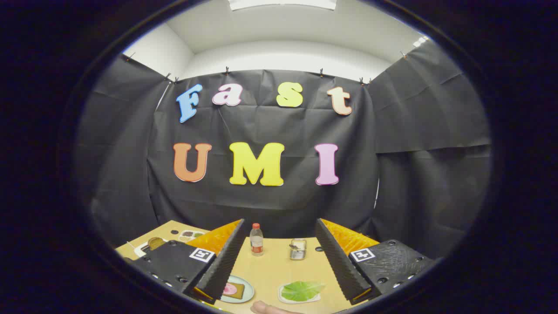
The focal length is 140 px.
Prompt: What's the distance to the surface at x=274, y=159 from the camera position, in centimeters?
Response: Its depth is about 89.8 centimeters.

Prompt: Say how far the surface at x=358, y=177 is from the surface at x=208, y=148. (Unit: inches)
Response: 42.5 inches

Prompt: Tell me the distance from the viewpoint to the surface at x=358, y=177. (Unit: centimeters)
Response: Maybe 89.1 centimeters.

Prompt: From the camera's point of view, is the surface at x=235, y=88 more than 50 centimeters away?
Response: yes

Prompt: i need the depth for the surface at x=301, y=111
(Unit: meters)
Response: Approximately 0.924 meters.

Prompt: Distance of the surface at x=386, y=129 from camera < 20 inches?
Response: no

